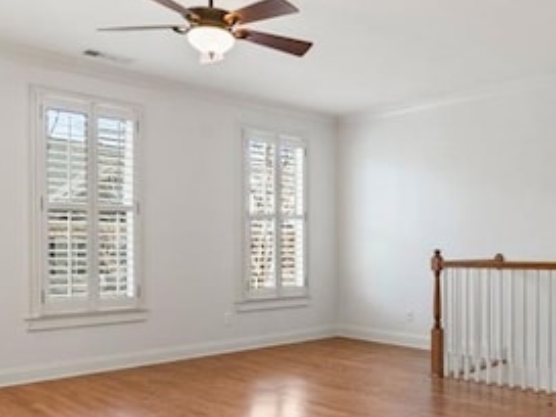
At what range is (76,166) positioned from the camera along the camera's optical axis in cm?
626

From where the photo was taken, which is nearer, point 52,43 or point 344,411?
point 344,411

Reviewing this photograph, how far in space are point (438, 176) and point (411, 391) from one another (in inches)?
114

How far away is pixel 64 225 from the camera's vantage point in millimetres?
6145

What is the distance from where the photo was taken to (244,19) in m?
3.73

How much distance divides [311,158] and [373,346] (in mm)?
2600

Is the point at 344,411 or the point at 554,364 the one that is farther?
the point at 554,364

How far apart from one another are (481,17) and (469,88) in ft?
6.94

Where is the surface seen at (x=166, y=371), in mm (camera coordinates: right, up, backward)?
(-1038, -1620, -6147)

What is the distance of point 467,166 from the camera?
6491mm

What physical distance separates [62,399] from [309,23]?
11.8ft

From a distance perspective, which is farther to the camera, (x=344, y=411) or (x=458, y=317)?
(x=458, y=317)

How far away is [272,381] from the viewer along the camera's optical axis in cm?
545

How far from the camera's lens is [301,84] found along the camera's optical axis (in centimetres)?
664

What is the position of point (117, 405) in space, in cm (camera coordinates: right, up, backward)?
(-119, -154, -489)

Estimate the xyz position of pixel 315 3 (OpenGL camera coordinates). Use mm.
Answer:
(308, 1457, -4384)

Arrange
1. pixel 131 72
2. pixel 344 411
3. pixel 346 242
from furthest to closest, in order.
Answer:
pixel 346 242 > pixel 131 72 > pixel 344 411

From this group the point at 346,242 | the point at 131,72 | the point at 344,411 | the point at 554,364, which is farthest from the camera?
the point at 346,242

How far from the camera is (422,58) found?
547cm

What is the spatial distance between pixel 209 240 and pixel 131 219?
904mm

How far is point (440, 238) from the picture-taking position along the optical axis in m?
6.77

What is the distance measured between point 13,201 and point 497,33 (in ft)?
14.6

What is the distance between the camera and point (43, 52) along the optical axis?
19.8ft
